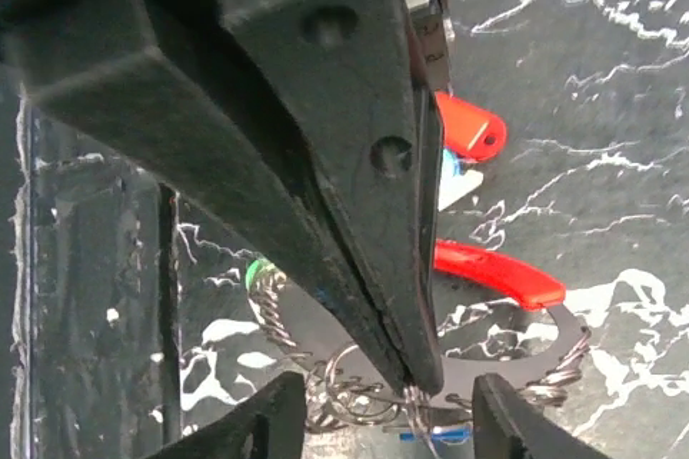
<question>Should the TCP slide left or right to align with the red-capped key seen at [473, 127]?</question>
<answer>Right</answer>
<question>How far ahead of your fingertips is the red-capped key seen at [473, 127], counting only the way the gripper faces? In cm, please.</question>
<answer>15 centimeters</answer>
